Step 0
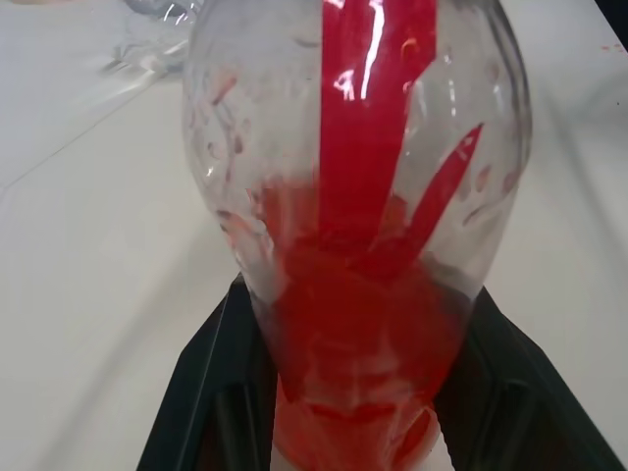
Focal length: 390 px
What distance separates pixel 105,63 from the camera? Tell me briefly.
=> Measured from the camera, pixel 105,63 is 34.0 cm away.
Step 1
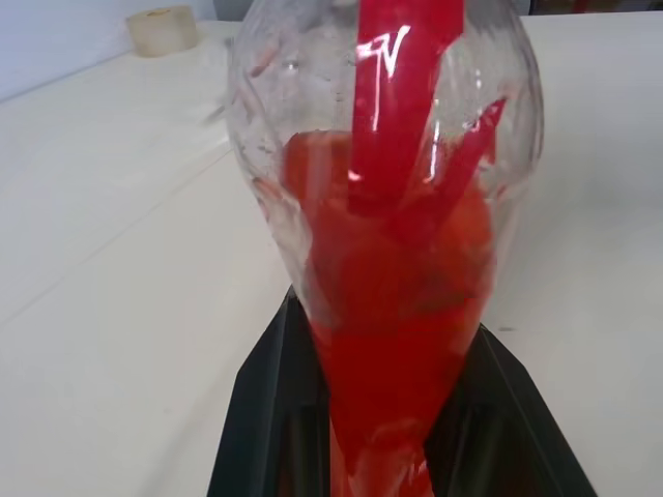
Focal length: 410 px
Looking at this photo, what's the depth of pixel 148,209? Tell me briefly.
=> The distance from the camera to pixel 148,209 is 28.4 cm.
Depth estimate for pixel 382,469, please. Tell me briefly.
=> Along the camera's viewing axis, pixel 382,469 is 6.9 cm out.
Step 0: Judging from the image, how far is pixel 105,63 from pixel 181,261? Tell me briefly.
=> Straight-line distance, pixel 105,63 to pixel 181,261: 25.8 cm.
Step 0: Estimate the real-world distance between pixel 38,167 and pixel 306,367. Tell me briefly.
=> In the real scene, pixel 38,167 and pixel 306,367 are separated by 26.3 cm, point to point.
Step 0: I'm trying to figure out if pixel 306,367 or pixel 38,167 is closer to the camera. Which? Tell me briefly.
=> Between pixel 306,367 and pixel 38,167, the one that comes first in depth is pixel 306,367.
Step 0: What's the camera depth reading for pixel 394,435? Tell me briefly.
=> The distance between the lens and pixel 394,435 is 7.0 cm.
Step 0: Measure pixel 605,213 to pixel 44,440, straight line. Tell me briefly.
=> Measured point to point, pixel 605,213 and pixel 44,440 are 26.4 cm apart.
